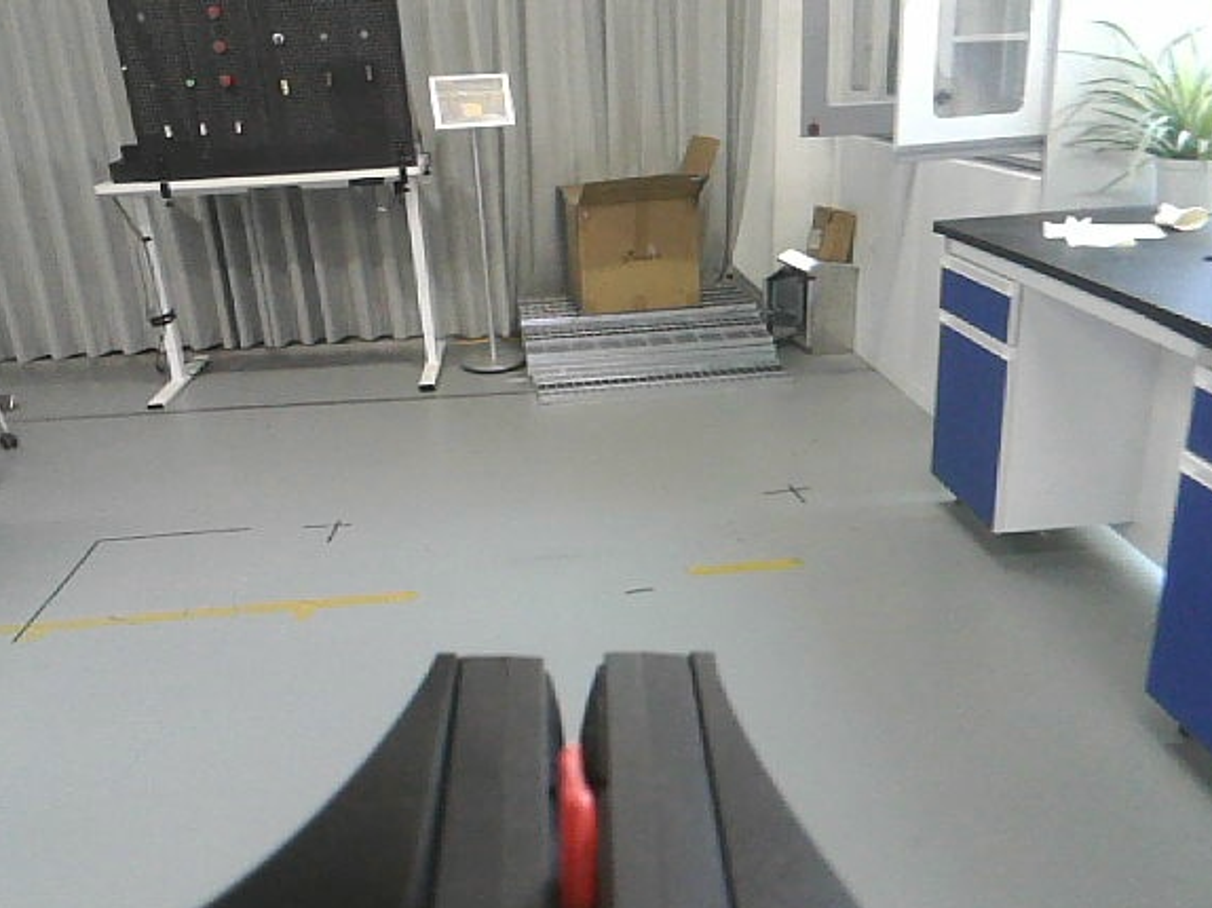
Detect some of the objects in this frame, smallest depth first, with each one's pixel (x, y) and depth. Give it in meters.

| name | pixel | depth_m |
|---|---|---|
| white paper | [1073, 231] | 2.187 |
| blue and white cabinet | [1044, 410] | 2.261 |
| white wall cabinet | [974, 74] | 2.419 |
| black pegboard | [214, 87] | 3.499 |
| white sign stand | [474, 102] | 3.757 |
| metal ramp | [571, 353] | 3.822 |
| cardboard box | [634, 243] | 3.907 |
| cardboard box | [832, 231] | 3.958 |

